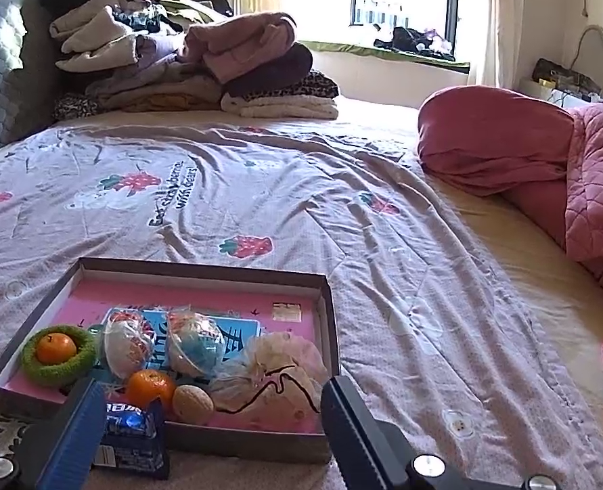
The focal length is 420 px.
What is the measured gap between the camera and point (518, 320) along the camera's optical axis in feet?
1.564

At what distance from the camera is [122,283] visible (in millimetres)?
461

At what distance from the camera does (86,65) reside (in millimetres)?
1158

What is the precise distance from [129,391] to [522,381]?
0.374m

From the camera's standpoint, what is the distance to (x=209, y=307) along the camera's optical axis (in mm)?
442

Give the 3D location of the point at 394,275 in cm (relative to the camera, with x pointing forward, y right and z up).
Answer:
(53.8, 12.4, -3.9)

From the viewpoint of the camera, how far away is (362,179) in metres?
0.792

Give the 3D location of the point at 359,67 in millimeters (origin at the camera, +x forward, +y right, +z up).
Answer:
(2745, 449, 1247)

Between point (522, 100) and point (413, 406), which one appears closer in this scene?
point (413, 406)

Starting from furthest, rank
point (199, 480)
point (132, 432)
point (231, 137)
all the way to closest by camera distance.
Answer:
point (231, 137), point (199, 480), point (132, 432)

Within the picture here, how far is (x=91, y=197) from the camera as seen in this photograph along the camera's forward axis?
0.647 metres

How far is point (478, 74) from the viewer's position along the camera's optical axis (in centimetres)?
261.9

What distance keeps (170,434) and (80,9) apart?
4.887 feet

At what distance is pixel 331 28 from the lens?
295.4 centimetres

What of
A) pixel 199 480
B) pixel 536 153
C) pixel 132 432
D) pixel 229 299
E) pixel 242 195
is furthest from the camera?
pixel 536 153

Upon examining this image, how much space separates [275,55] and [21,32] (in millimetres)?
855

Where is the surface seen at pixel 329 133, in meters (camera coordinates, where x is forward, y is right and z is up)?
(1.116, 0.085, 0.304)

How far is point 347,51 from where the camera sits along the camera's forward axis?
269.6cm

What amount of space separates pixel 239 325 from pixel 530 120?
2.517 ft

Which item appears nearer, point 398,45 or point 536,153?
point 536,153

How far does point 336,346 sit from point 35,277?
0.367 meters

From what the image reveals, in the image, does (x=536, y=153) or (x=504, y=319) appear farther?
(x=536, y=153)

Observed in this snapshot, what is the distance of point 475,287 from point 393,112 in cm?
120.9
